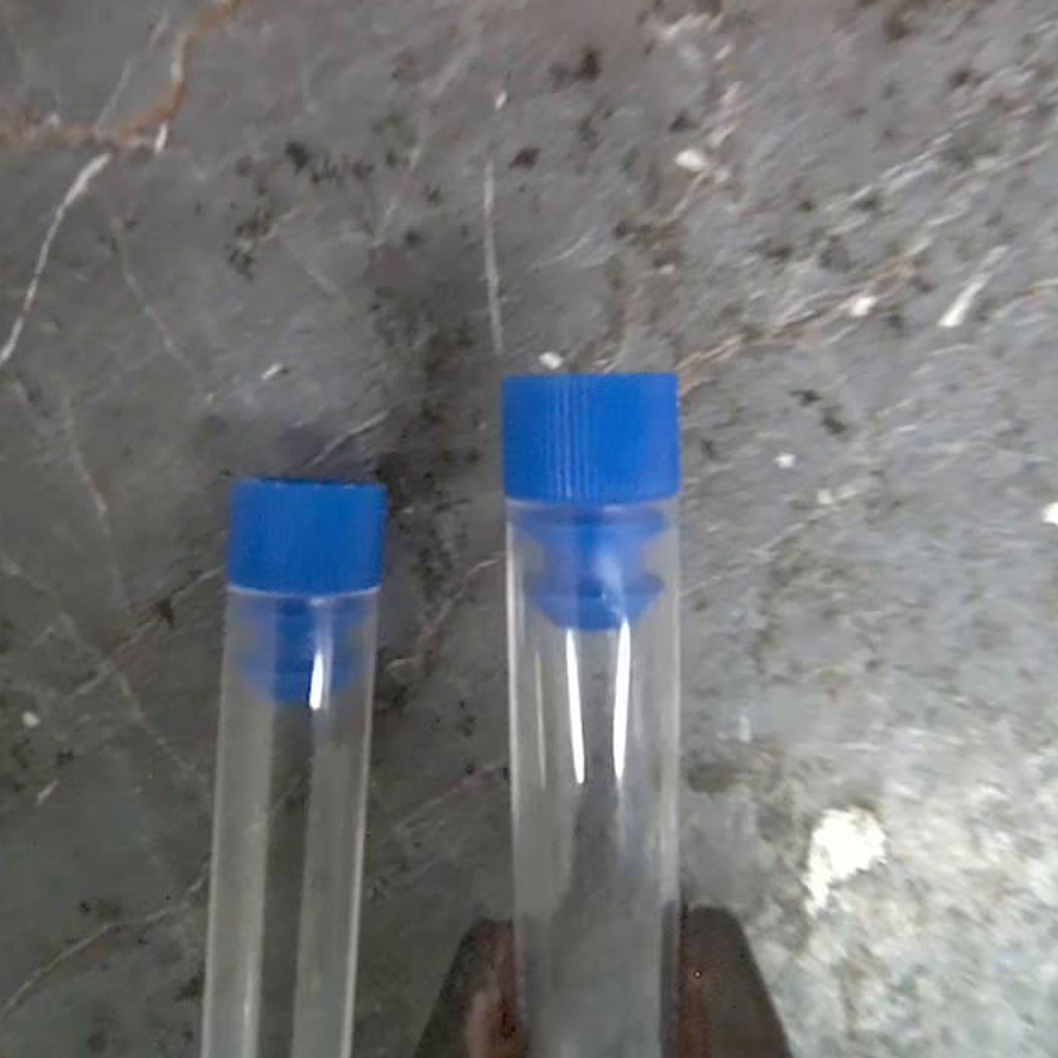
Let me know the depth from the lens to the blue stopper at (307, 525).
Approx. 10.4 cm
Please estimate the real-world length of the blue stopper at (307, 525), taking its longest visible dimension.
Approx. 1.6 cm
